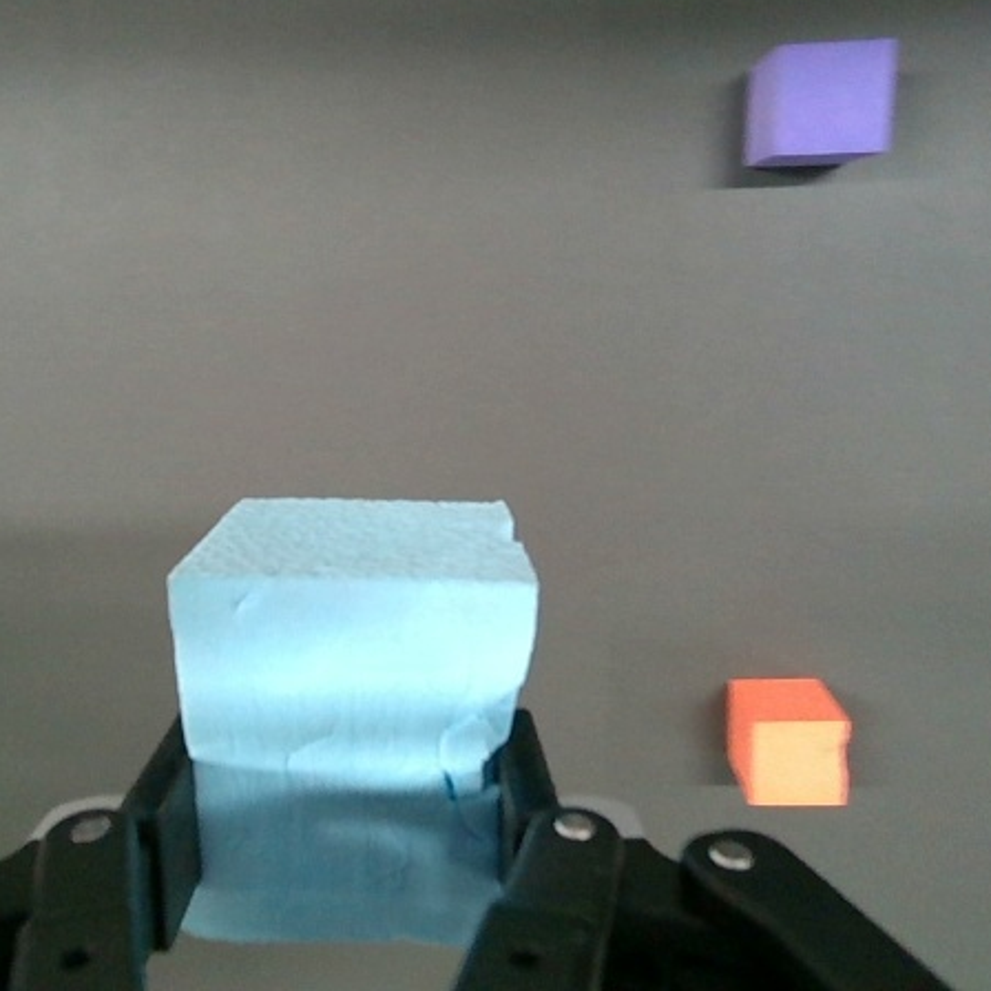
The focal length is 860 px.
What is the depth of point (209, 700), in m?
0.145
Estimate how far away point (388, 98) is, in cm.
56.3
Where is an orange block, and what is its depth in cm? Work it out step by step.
Pixel: (788, 726)
Edge pixels: (789, 680), (789, 804)
Size in pixels = 804 − 680 = 124 px
Physical size ≈ 8.2 cm
Depth = focal length × physical size / size in pixels = 860 × 8.2 / 124 = 56.9 cm
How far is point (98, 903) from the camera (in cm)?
9.4
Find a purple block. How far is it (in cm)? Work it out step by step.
Pixel: (817, 96)
Edge pixels: (819, 44), (824, 165)
Size in pixels = √((824 − 819)² + (165 − 44)²) = 121 px
Physical size ≈ 6.6 cm
Depth = focal length × physical size / size in pixels = 860 × 6.6 / 121 = 46.9 cm
